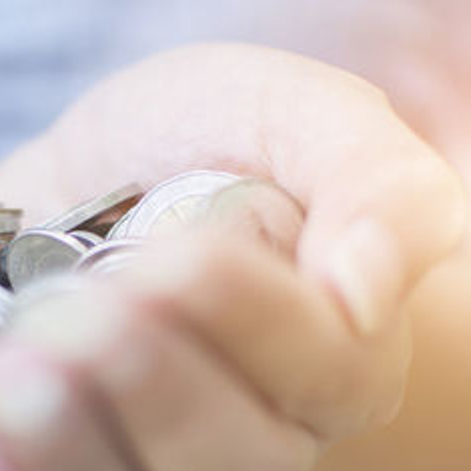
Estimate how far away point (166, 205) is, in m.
0.389
